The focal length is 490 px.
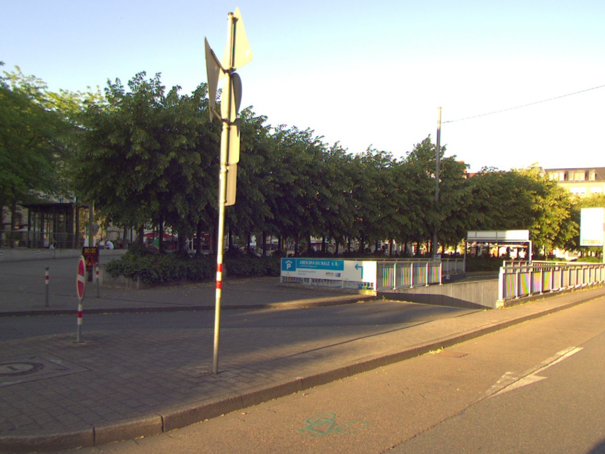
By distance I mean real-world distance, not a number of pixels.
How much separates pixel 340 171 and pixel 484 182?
551 inches

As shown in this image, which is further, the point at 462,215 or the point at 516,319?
the point at 462,215

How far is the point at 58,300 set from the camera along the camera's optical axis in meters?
11.9

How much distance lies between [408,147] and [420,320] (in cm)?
2675

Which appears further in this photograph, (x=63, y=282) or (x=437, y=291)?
(x=437, y=291)

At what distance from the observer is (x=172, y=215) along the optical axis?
1720 centimetres

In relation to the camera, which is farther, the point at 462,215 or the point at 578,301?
the point at 462,215

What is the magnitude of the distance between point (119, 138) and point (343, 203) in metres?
15.2

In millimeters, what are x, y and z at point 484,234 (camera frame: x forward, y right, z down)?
(33699, 11715, 516)

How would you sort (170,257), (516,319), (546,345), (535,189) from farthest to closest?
(535,189), (170,257), (516,319), (546,345)

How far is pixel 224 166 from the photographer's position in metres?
5.63

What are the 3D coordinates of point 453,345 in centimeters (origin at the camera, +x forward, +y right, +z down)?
(886, 260, 198)

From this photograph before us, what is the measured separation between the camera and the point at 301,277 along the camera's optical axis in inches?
719

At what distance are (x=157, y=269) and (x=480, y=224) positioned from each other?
27226 millimetres

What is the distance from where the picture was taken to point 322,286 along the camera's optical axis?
17595 millimetres

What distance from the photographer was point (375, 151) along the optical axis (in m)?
32.6

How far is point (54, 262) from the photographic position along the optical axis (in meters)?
24.3

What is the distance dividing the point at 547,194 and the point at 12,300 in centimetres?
4001

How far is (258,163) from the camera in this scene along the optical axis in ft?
69.5

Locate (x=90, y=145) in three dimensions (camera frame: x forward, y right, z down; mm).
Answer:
(15012, -6784, -2523)

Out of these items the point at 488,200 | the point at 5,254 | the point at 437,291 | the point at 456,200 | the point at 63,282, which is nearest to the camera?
the point at 63,282

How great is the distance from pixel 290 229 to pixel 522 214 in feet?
66.5

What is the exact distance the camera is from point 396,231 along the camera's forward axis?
32.9 meters
